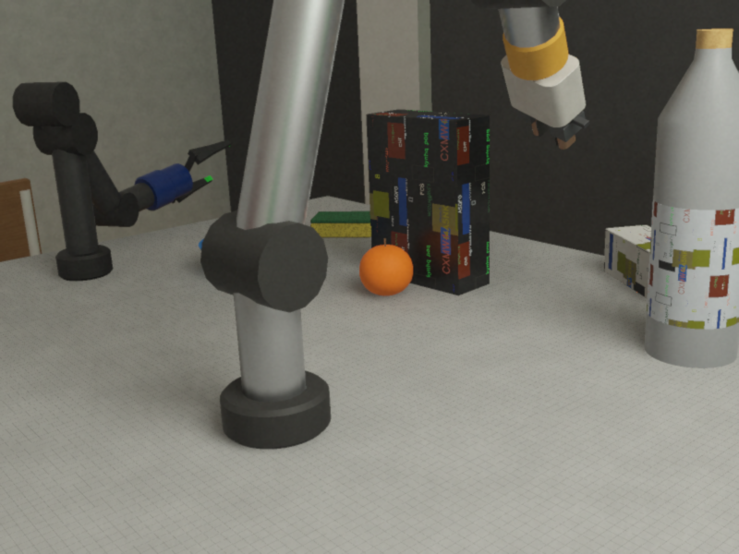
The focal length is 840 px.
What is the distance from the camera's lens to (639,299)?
3.292 feet

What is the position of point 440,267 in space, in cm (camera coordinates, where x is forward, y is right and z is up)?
(105.4, 8.8, 1.2)

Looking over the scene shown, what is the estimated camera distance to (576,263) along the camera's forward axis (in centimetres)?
115.5

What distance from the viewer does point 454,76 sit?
1741 mm

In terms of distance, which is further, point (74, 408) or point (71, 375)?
point (71, 375)

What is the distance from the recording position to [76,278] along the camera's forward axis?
116.7cm

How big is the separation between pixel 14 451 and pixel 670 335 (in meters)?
0.603

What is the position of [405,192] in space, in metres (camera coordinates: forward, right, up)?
(1.066, 0.046, 0.107)

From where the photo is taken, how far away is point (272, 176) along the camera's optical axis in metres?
0.654

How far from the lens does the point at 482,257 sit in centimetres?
106.2

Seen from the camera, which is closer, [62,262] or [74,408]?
[74,408]

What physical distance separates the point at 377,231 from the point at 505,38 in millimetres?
360

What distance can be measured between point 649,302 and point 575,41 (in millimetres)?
805

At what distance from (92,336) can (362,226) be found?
1.645 ft

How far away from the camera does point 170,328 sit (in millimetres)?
975

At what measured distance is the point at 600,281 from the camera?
1077 millimetres

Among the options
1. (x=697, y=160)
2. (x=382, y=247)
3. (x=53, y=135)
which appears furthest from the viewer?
(x=53, y=135)
